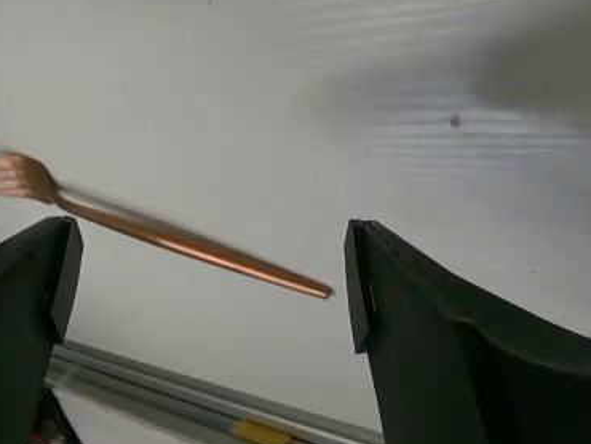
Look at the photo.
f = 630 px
how far ahead of the gripper tips is the fork handle near <87, 206> along its axis
Use a full sentence.
Only counting the approach direction, the fork handle near <87, 206> is forward of the fingertip plane by 9.7 cm.
Is the fork handle near <87, 206> to the gripper's left or to its right? Use a full sentence.
With respect to the fingers, the fork handle near <87, 206> is located on the left.
